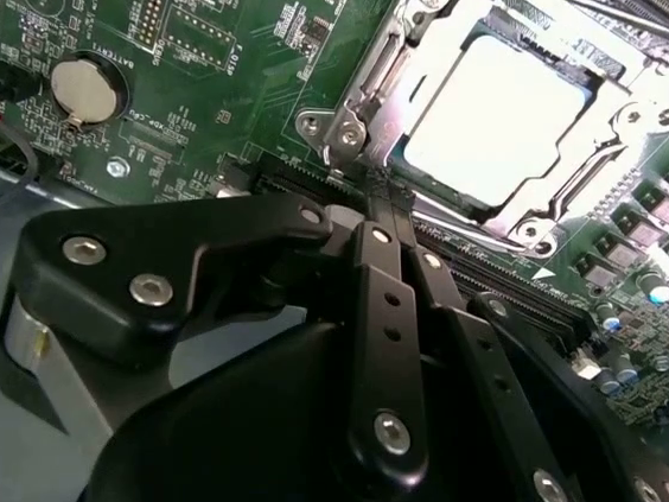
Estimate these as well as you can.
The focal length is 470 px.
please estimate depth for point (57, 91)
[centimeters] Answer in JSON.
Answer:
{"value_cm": 14.4}
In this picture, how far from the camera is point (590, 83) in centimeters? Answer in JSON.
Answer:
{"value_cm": 13.1}
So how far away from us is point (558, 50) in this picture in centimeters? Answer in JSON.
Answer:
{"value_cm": 12.7}
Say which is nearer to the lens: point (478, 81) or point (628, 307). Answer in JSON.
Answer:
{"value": "point (478, 81)"}
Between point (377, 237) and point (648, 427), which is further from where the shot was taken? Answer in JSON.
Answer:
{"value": "point (648, 427)"}
